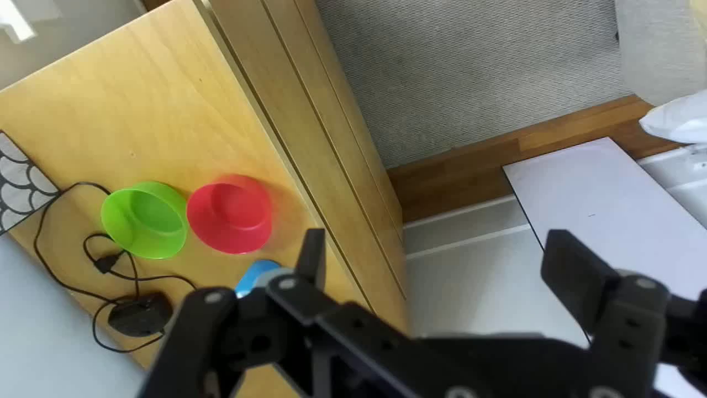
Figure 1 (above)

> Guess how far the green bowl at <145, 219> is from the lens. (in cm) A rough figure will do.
62 cm
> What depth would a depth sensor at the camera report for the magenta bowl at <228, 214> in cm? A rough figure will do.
60 cm
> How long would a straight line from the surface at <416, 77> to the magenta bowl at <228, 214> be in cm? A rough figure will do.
84 cm
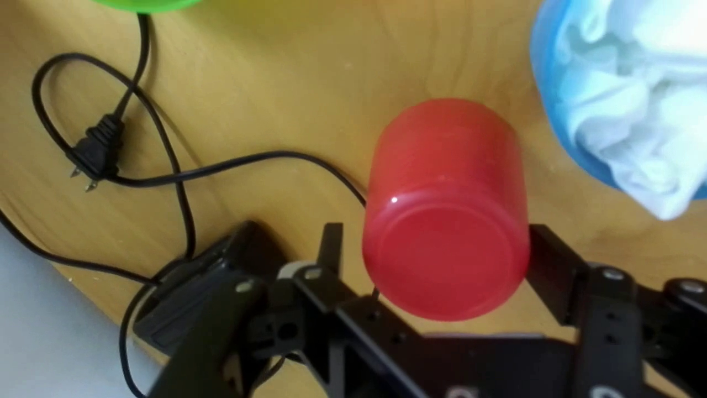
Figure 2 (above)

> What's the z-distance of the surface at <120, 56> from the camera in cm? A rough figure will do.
21 cm
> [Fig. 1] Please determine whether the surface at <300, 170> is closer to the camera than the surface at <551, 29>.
yes
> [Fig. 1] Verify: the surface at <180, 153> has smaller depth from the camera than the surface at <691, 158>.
yes
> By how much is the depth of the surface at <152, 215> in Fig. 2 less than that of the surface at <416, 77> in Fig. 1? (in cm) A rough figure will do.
98 cm
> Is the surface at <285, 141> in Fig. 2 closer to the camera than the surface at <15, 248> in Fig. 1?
yes
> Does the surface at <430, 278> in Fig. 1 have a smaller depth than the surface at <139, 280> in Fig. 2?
no
